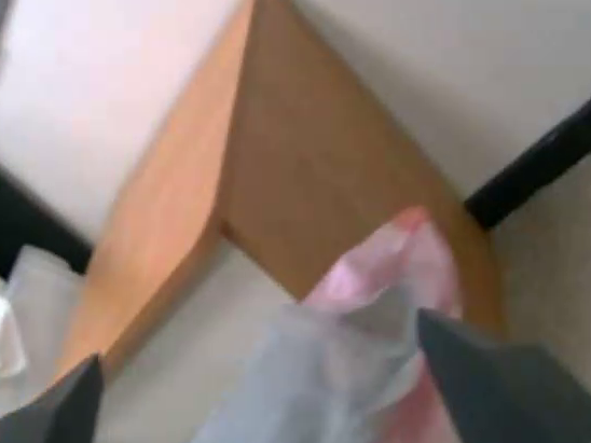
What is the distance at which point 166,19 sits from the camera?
2.184 feet

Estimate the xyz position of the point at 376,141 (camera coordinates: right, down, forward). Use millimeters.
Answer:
(95, -70, 648)

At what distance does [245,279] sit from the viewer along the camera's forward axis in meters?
0.429

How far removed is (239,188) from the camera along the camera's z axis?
425 millimetres

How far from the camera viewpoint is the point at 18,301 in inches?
28.84

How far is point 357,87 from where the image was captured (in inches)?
26.56

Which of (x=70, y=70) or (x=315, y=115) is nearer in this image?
(x=315, y=115)

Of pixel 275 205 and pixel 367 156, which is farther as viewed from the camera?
pixel 367 156

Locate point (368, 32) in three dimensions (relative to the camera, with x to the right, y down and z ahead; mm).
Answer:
(85, -169, 662)

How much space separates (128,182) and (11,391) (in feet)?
0.933

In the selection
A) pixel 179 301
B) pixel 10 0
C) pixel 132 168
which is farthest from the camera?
pixel 132 168

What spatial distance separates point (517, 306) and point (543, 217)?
0.325 ft

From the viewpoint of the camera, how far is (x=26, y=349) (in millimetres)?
694

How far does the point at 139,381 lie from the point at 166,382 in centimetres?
2.9

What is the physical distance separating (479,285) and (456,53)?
0.716 ft

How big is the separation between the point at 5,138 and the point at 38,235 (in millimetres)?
128

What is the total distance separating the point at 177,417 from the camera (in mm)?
547

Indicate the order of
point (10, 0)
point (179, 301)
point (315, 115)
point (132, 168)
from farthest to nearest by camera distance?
1. point (132, 168)
2. point (10, 0)
3. point (315, 115)
4. point (179, 301)

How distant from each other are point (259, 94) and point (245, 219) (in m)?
0.126

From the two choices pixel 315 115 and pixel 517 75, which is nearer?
pixel 315 115

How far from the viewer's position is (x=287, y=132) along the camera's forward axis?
20.15 inches

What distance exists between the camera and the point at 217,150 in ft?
1.467

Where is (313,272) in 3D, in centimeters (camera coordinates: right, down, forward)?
(1.4, 3.3, 45.0)
